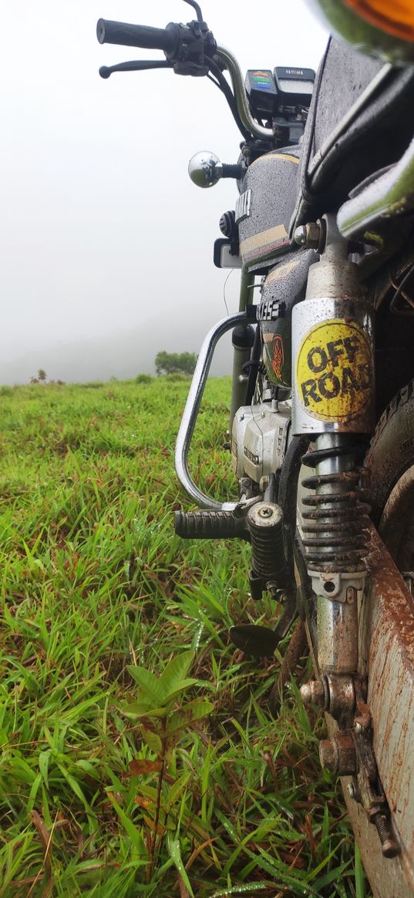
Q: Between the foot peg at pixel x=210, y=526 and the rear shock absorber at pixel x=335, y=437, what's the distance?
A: 36.1 centimeters
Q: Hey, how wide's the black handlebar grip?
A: 2.8 centimeters
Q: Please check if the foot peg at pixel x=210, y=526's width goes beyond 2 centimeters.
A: yes
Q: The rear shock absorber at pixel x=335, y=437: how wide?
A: 6.4 centimeters
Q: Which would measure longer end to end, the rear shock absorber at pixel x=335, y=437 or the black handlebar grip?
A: the rear shock absorber
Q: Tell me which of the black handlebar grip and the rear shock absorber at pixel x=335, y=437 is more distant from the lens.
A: the black handlebar grip
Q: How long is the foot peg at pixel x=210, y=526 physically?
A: 9.1 centimeters
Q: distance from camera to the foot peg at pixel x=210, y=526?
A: 99.8 centimeters
